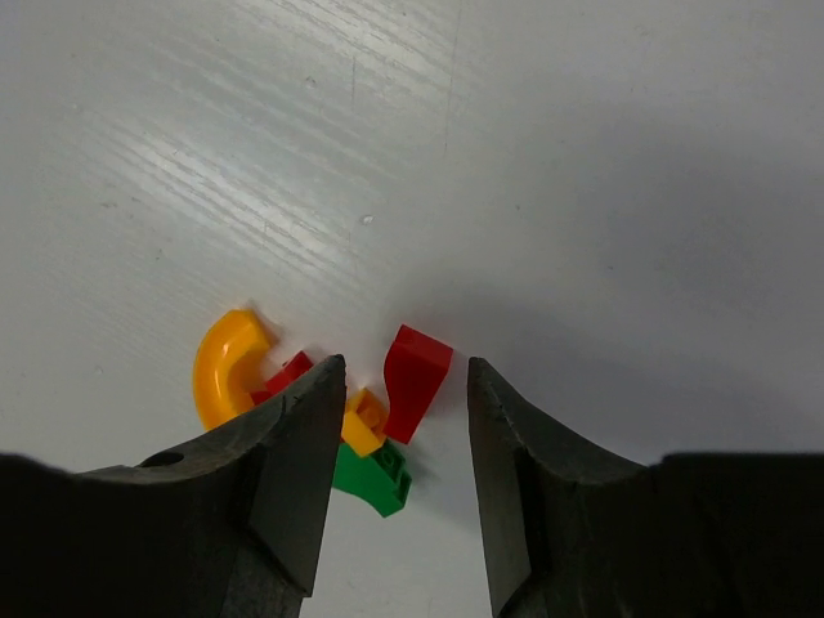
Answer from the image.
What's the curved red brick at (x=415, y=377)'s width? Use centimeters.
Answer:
1.7 cm.
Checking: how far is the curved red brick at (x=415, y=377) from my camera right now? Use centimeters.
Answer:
15.7 cm.
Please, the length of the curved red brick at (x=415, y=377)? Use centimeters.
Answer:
3.4 cm.
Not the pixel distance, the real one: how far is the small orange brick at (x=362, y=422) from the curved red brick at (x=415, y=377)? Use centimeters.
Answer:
2.5 cm.
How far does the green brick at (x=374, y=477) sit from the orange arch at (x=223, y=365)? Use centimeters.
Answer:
6.3 cm.
